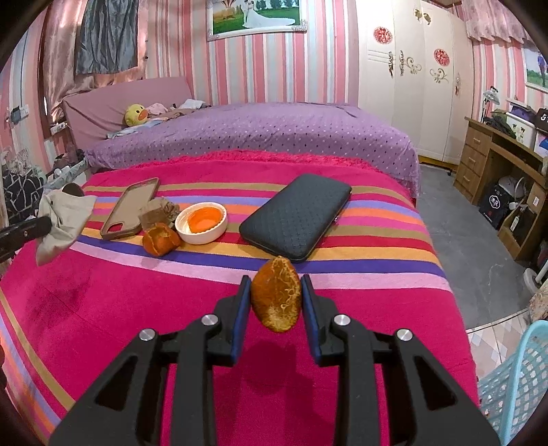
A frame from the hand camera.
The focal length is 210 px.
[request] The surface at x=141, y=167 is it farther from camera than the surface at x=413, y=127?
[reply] No
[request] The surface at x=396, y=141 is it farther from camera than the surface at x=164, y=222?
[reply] Yes
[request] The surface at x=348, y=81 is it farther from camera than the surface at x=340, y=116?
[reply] Yes
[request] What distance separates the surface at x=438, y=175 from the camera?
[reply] Roughly 67.7 inches
